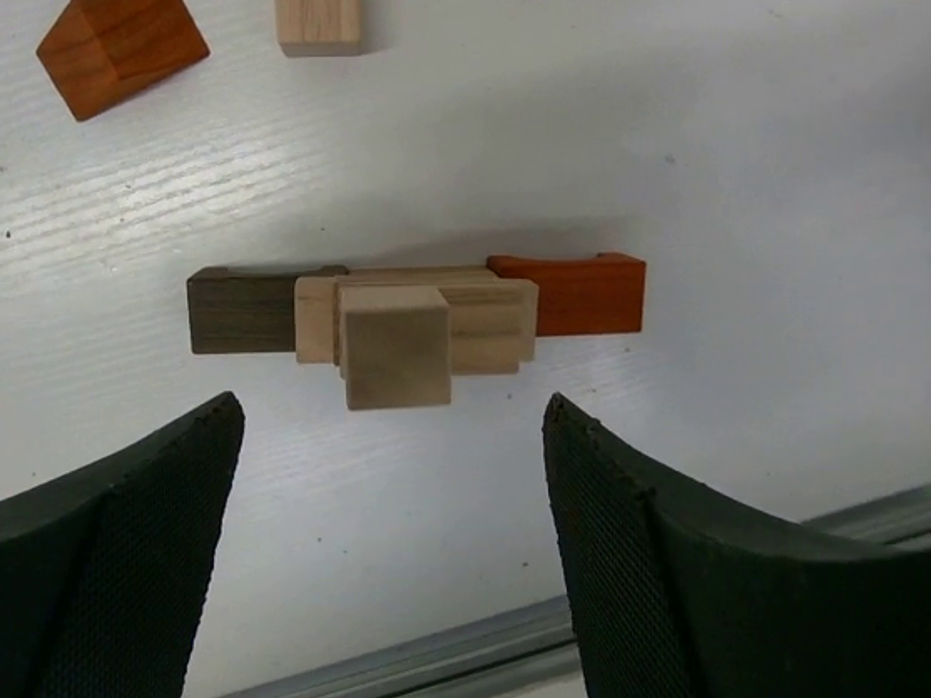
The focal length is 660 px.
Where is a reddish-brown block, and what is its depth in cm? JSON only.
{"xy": [116, 40], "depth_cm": 22.6}
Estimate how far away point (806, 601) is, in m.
0.049
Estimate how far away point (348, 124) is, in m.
0.265
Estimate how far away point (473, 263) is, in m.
0.283
